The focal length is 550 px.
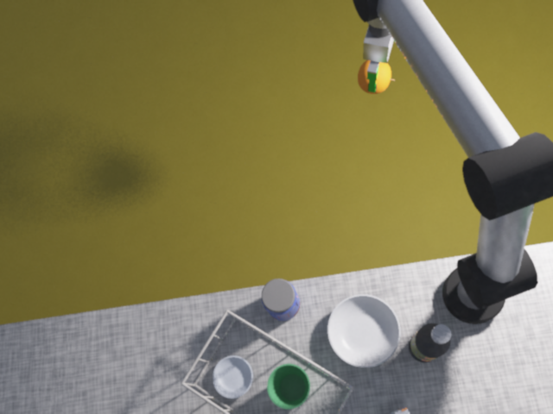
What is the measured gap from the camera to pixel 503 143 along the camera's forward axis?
737 millimetres

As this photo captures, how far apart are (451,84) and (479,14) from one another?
1747 mm

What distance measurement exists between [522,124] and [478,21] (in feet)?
1.66

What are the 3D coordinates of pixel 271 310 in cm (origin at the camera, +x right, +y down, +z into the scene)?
(-0.9, 20.4, 107.2)

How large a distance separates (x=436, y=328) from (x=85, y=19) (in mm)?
2279

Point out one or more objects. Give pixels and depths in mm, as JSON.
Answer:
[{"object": "bowl", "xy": [364, 330], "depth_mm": 1136}, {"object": "jar", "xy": [280, 299], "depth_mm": 1075}, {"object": "cup", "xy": [289, 386], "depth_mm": 1116}, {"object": "bottle", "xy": [429, 342], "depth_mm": 946}]

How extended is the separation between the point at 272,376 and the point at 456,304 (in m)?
0.40

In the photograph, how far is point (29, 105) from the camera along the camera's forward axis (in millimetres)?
2425

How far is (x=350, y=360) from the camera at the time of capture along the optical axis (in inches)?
43.24

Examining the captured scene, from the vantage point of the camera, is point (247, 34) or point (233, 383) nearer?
point (233, 383)

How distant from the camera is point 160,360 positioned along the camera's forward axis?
1.17 metres

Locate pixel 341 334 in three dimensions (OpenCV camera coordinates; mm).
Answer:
(136, 265, 1136)

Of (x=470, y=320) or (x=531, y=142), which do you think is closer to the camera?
(x=531, y=142)

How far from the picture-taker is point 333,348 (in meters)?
1.10

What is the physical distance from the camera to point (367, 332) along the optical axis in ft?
3.72

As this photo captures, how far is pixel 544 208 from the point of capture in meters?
2.00

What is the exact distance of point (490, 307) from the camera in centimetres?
109.2

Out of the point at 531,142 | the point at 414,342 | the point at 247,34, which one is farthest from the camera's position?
the point at 247,34
